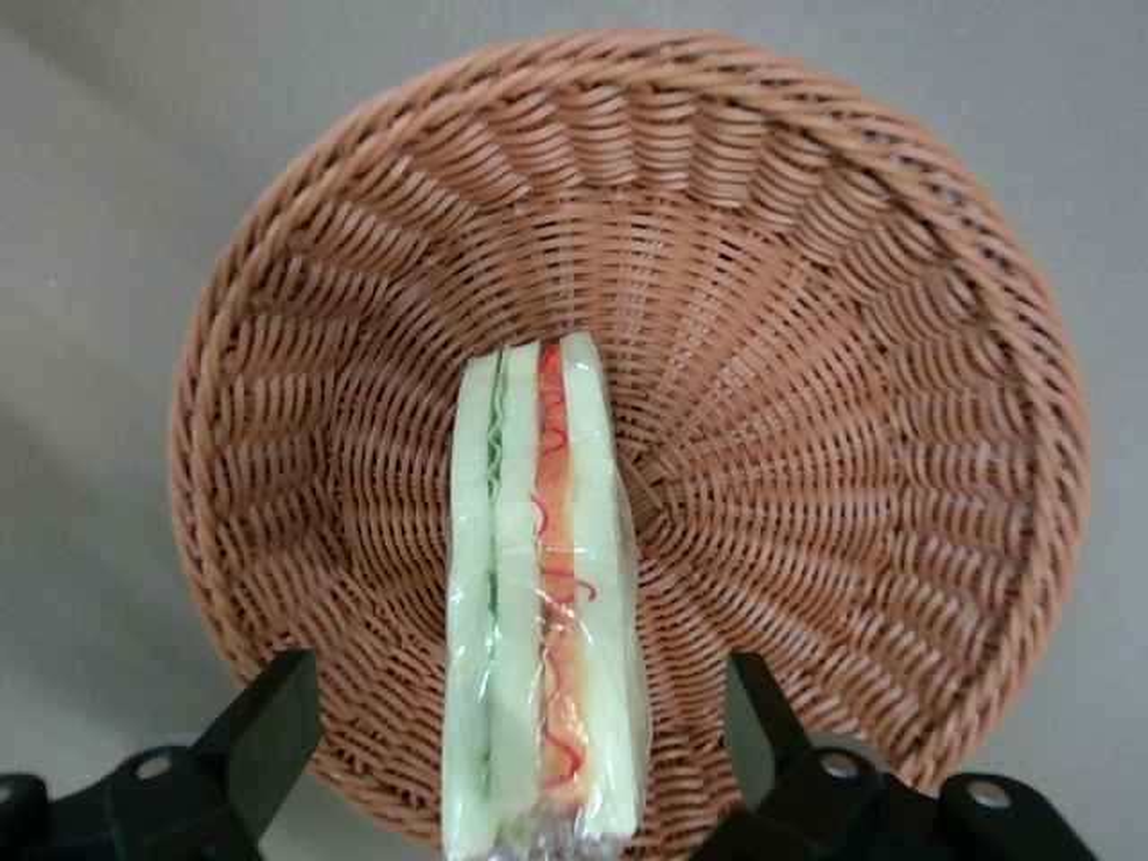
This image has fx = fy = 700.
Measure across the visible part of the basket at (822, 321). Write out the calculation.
True span ≈ 28.4 cm
Edge pixels: (171, 443), (1086, 443)
Apparent span = 1086 - 171 = 915 px
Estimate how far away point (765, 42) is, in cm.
23.1
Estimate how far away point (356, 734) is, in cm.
26.3
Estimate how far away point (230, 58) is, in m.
0.242
